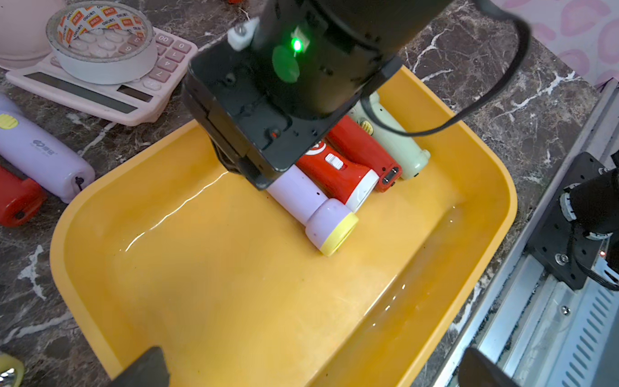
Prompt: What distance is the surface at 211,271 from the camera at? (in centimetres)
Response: ~27.8 centimetres.

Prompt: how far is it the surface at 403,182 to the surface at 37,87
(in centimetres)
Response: ~36.6 centimetres.

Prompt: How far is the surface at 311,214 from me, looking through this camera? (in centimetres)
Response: ~27.9 centimetres.

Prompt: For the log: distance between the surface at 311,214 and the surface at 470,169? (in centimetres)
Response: ~18.3 centimetres.

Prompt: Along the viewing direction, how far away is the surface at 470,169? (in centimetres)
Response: ~32.6 centimetres.

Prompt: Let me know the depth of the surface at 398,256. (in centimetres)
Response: ~32.0 centimetres.

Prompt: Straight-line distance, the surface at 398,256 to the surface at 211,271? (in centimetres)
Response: ~18.8 centimetres.

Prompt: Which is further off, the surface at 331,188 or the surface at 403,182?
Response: The surface at 403,182.

